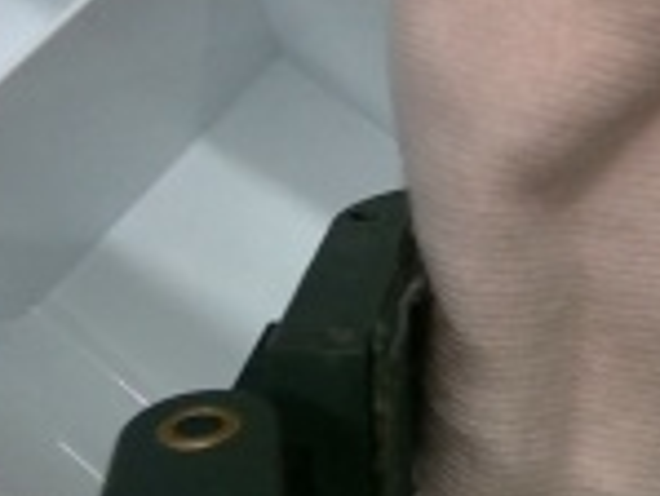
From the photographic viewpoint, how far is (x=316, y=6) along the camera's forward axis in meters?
0.168

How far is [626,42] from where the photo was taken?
0.235ft

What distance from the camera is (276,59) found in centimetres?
20.1

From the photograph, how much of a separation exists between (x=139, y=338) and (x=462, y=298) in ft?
0.374

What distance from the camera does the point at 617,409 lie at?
8.4 cm

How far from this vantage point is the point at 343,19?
0.164m

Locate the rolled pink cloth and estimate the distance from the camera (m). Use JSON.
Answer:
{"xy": [622, 121], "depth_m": 0.075}

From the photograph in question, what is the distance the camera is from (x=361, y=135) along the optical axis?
0.638ft

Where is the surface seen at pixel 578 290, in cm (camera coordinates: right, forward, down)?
(2.2, 8.2, 0.4)

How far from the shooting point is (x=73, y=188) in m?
0.177

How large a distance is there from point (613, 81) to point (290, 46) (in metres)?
0.127

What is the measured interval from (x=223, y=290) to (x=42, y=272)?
0.032 m

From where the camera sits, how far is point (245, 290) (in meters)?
0.187

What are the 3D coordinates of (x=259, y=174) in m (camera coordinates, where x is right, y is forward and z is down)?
(-0.013, 0.194, -0.014)
